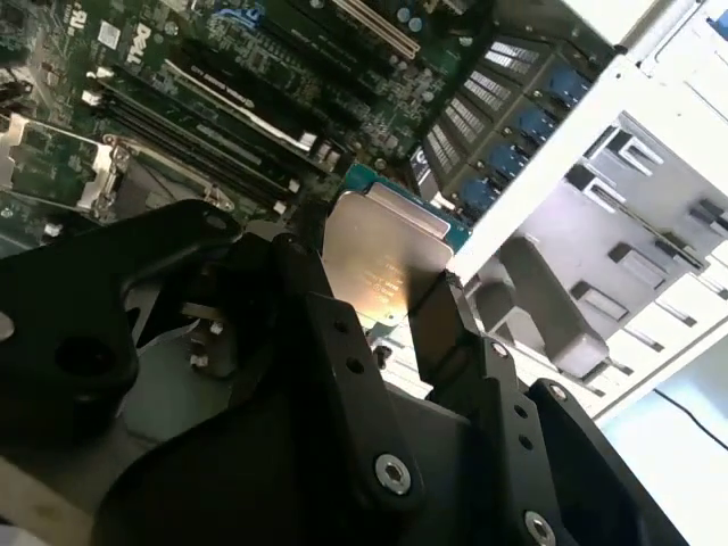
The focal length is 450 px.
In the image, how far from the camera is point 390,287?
0.149 meters

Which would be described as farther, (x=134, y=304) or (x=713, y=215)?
(x=713, y=215)

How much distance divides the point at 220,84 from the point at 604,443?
0.788 ft

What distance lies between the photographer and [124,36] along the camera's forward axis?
29.3 centimetres

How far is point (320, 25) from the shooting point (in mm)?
289

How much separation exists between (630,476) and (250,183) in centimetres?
30.6

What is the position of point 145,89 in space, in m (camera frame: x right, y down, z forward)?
(-0.151, -0.127, 0.309)

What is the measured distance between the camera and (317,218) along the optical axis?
13.5cm

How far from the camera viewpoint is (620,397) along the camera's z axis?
1.668 ft

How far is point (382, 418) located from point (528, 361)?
1.456 feet

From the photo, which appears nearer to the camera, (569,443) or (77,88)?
(569,443)

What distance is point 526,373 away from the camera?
1.576ft

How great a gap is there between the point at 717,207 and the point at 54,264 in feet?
1.469

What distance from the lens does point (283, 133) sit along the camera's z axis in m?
0.257

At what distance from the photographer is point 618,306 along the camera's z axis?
42.0 centimetres

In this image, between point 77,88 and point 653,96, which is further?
point 653,96

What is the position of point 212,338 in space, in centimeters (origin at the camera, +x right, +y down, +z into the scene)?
(-13.7, 6.0, 40.7)

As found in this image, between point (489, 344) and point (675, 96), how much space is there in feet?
1.112

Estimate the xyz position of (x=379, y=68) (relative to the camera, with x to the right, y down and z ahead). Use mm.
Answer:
(11, -137, 302)

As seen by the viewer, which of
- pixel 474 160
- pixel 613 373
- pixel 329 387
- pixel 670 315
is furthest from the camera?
pixel 613 373

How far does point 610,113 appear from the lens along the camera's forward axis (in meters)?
0.173

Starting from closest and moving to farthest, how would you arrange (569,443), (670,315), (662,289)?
(569,443) → (662,289) → (670,315)

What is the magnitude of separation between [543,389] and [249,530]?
3.18 inches
